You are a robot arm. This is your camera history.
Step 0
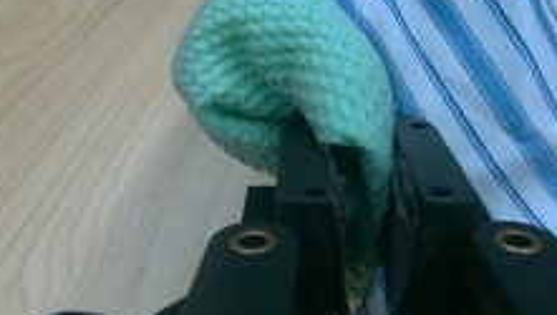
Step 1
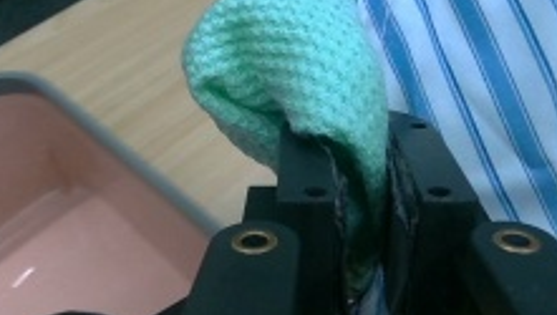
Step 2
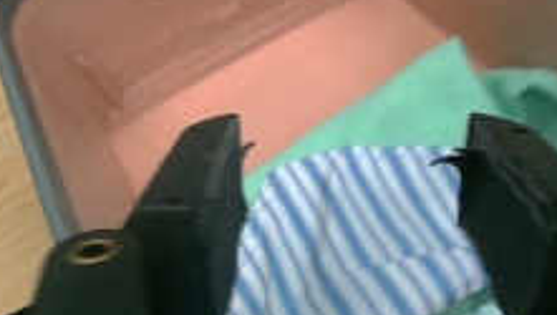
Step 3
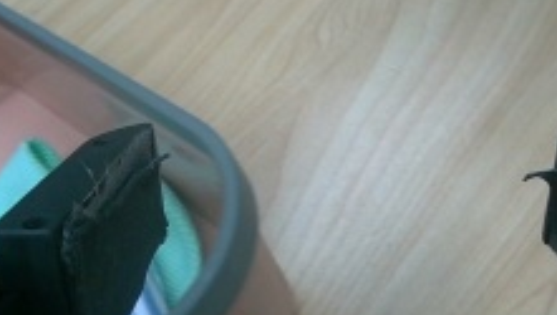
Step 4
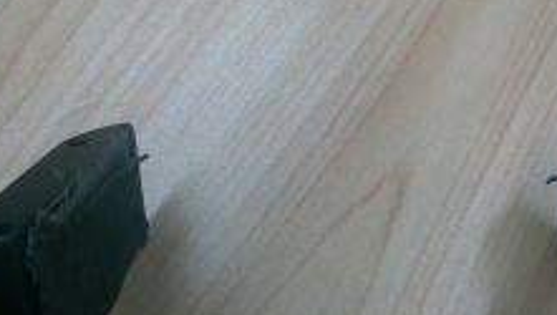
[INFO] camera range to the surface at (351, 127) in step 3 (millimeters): 251
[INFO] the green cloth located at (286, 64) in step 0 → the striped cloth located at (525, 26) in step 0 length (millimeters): 49
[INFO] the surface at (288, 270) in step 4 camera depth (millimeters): 100
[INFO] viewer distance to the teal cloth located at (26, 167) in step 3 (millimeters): 240
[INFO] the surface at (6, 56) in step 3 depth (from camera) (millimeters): 280
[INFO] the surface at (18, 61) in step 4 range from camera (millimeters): 124
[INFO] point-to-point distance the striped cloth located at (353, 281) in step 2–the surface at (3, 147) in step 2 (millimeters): 226
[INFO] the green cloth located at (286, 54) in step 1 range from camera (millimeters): 89
